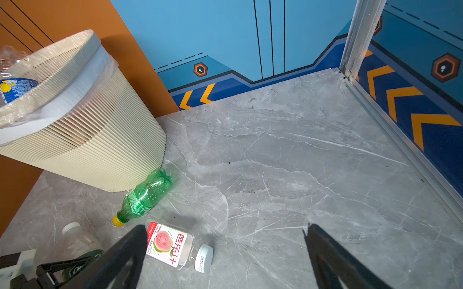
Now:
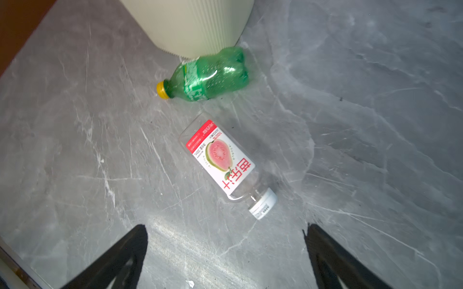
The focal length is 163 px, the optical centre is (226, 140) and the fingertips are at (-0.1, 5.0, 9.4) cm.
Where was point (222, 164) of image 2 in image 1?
[166, 247]
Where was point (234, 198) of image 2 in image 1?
[181, 266]
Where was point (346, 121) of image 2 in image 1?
[236, 173]
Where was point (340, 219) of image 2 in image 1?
[258, 236]
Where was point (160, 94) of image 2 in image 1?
[117, 224]
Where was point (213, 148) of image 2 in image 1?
[158, 239]
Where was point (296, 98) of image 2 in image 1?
[206, 176]
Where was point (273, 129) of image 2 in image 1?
[199, 203]
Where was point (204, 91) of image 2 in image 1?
[145, 204]
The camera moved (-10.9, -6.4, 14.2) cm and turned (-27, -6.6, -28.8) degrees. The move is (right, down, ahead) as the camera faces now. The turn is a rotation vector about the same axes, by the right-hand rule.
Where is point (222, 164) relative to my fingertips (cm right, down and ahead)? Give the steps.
In image 1: (166, 247)
Lens distortion: small
With the camera's turn undone = (166, 247) rotated by (27, 6.6, 28.8) degrees = (173, 129)
Disparity in x = 173 - 222 = -49 px
Pixels from centre = 173 - 226 = -53 px
Depth = (focal length * move right - pixels from centre * move ahead) / disparity = (163 * (-10.9) - (-53) * 14.2) / (-49) = (-1776.7 - (-752.6)) / (-49) = -1024.1 / (-49) = 20.9 cm
Right of the camera = (x - centre x) * depth / focal length = (222 - 226) * 20.9 / 163 = -0.5 cm
Down from the camera = (y - centre y) * depth / focal length = (164 - 140) * 20.9 / 163 = 3.1 cm
Offset = (right, down, depth) - fingertips = (-0.5, 3.1, 20.9) - (-0.1, 5.0, 9.4) = (-0.4, -1.9, 11.5) cm
Between the fingers? no
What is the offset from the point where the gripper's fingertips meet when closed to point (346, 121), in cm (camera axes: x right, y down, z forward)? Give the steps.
In image 1: (236, 173)
Lens distortion: small
With the camera's turn undone = (236, 173) rotated by (27, 6.6, 28.8) degrees = (257, 103)
Disparity in x = 257 - 346 = -89 px
Pixels from centre = 257 - 226 = 31 px
Depth = (focal length * move right - pixels from centre * move ahead) / disparity = (163 * (-10.9) - 31 * 14.2) / (-89) = (-1776.7 - 440.2) / (-89) = -2216.9 / (-89) = 24.9 cm
Right of the camera ~ 18.4 cm
Down from the camera ~ -2.7 cm
Offset = (right, down, depth) - fingertips = (18.4, -2.7, 24.9) - (-0.1, 5.0, 9.4) = (18.5, -7.7, 15.5) cm
Between the fingers? no
